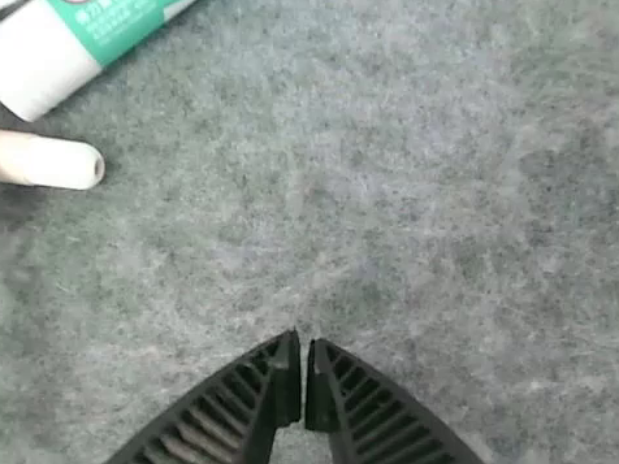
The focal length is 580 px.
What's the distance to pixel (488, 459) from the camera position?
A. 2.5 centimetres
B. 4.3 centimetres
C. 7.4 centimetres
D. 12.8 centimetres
D
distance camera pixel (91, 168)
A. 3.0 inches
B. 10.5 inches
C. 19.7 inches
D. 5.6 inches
D
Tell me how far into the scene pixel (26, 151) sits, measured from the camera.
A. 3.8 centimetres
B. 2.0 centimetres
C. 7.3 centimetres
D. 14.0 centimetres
D
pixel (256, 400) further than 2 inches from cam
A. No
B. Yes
B
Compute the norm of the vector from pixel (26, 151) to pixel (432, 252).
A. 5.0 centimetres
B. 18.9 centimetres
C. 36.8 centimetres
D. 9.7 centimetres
D
